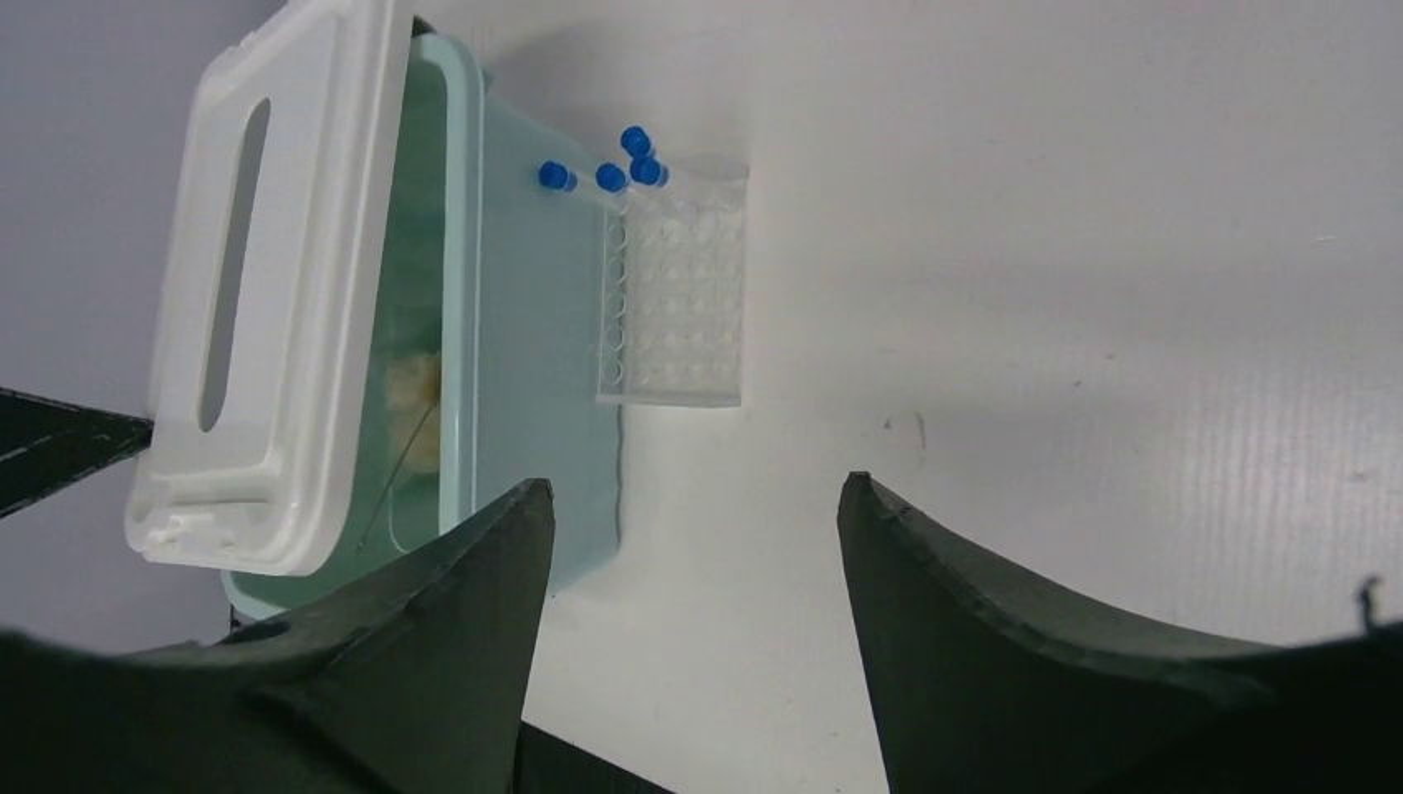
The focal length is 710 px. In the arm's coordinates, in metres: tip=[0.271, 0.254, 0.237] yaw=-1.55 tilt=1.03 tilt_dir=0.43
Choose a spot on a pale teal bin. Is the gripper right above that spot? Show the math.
Pale teal bin: pixel (493, 247)
Going straight down, the gripper lands at: (943, 445)
Offset right in the picture ≈ -0.169 m
Offset up in the picture ≈ 0.092 m
Picture right, in the arm's axes = (cos(yaw), sin(yaw)) = (cos(-1.55), sin(-1.55)) = (0.021, -1.000)
Picture up, in the arm's axes = (-sin(yaw), cos(yaw)) = (1.000, 0.021)
Move = offset right × picture right + offset up × picture up = -0.169 × (0.021, -1.000) + 0.092 × (1.000, 0.021) = (0.088, 0.171) m
Goal = tip + move = (0.271, 0.254) + (0.088, 0.171) = (0.359, 0.425) m
Distance to move = √(0.088² + 0.171²) = 0.192 m
Lined up (within 0.02 m)? 0.192 ≥ 0.02, so no
